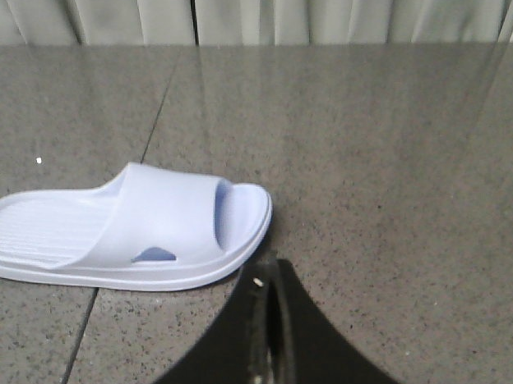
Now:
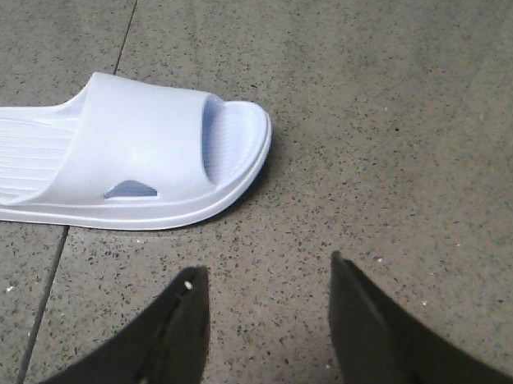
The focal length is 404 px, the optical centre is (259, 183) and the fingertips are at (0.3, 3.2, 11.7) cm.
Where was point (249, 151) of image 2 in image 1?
[253, 223]
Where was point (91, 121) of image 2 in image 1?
[126, 201]
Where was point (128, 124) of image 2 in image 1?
[156, 202]
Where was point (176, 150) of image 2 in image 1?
[193, 222]
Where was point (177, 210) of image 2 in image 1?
[192, 273]
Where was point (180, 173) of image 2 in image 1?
[195, 241]
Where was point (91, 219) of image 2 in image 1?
[118, 281]
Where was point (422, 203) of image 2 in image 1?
[402, 267]
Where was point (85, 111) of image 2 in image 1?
[122, 193]
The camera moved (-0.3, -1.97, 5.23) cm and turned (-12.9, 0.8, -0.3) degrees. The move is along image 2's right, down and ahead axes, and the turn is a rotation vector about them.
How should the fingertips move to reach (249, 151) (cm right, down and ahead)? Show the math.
Same point in image 1: (253, 223)
Lens distortion: small
Without the rotation = (253, 223) rotated by (12.9, -0.8, 0.3) degrees = (247, 132)
Shift in y = 132 − 151 = -19 px
Pixels from centre = 132 − 183 = -51 px
Depth = (focal length × move down − pixels from centre × move ahead) / shift = (404 × (-1.97) − (-51) × 5.23) / (-19) = (-795.88 − (-266.73)) / (-19) = -529.15 / (-19) = 27.8 cm
Right of the camera = (x − centre x) × depth / focal length = (249 − 259) × 27.8 / 404 = -0.7 cm
Down from the camera = (y − centre y) × depth / focal length = (151 − 183) × 27.8 / 404 = -2.2 cm
Offset = (right, down, depth) − fingertips = (-0.7, -2.2, 27.8) − (0.3, 3.2, 11.7) = (-1.0, -5.4, 16.1) cm
Between the fingers? no
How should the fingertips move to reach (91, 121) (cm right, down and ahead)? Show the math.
Same point in image 1: (126, 201)
Lens distortion: small, but the point shifts too little to triangulate reliably
Depth by eye ≈ 24.9 cm
Right of the camera = (x − centre x) × depth / focal length = (91 − 259) × 24.9 / 404 = -10.4 cm
Down from the camera = (y − centre y) × depth / focal length = (121 − 183) × 24.9 / 404 = -3.8 cm
Offset = (right, down, depth) − fingertips = (-10.4, -3.8, 24.9) − (0.3, 3.2, 11.7) = (-10.7, -7.0, 13.2) cm
Between the fingers? no
